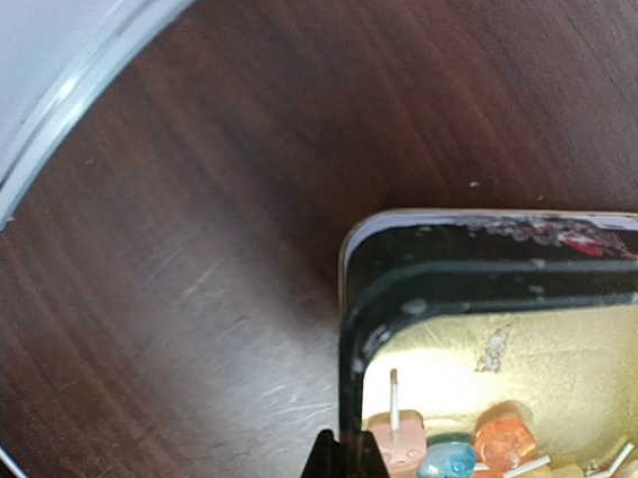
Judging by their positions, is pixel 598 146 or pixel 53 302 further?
pixel 53 302

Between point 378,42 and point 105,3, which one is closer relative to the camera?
point 378,42

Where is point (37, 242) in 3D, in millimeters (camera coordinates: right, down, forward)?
(-120, 0, 133)

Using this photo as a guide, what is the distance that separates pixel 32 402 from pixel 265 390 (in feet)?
0.442

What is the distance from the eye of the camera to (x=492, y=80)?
112 mm

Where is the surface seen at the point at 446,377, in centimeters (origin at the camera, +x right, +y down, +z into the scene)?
(4.2, 4.6, 11.6)

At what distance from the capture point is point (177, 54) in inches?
4.62

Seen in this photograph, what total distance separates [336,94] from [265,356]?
0.094 meters

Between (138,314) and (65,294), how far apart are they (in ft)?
0.125

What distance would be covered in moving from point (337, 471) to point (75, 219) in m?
0.129

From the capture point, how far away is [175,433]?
0.468ft

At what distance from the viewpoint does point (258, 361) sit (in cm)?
13.3

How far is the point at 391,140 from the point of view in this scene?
0.118 meters

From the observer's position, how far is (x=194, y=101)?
0.120 metres

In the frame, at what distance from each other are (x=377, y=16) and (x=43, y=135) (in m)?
0.147

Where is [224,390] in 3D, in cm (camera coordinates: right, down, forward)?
(-3.7, 5.8, 13.7)

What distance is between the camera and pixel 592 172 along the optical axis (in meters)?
0.114

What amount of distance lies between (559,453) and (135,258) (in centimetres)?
19.3

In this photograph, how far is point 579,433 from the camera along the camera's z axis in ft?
0.404

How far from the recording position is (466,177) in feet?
0.387
